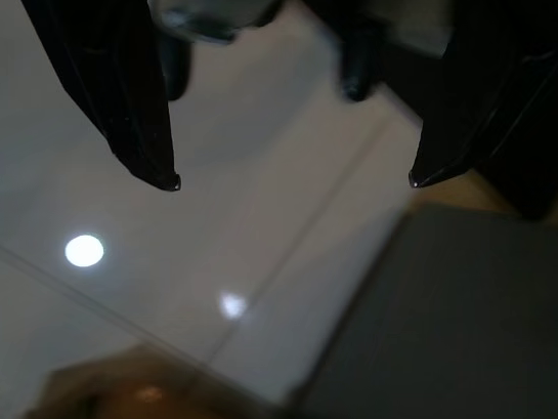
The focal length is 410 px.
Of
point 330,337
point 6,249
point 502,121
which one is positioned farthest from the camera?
point 330,337

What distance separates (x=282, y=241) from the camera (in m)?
0.735

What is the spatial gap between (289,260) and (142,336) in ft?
0.952

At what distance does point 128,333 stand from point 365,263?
454mm

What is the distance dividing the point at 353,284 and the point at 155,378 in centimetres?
40.9

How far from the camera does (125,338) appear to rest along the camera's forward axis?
2.184ft

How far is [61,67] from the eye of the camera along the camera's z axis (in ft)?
0.226

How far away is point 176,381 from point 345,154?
511 mm

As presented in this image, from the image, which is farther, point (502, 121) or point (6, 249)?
point (6, 249)

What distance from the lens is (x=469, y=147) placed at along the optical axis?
0.090 m

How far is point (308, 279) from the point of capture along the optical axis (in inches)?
30.15

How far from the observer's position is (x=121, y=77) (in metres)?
0.071

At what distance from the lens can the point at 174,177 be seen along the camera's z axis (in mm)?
115

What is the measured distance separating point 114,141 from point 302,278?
69.6 centimetres

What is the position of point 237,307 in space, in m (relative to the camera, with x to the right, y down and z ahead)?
(-0.077, 0.179, 0.730)

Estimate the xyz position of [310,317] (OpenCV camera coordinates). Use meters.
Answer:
(0.061, 0.209, 0.780)

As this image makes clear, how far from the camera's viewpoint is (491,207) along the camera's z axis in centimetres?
88.2

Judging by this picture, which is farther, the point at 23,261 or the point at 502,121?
the point at 23,261

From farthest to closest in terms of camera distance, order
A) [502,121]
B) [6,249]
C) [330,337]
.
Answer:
[330,337] → [6,249] → [502,121]

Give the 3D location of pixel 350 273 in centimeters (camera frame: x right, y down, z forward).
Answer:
(13.8, 12.4, 79.0)

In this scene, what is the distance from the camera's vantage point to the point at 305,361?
79.4cm

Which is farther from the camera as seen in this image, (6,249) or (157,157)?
(6,249)

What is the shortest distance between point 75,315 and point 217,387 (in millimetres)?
294
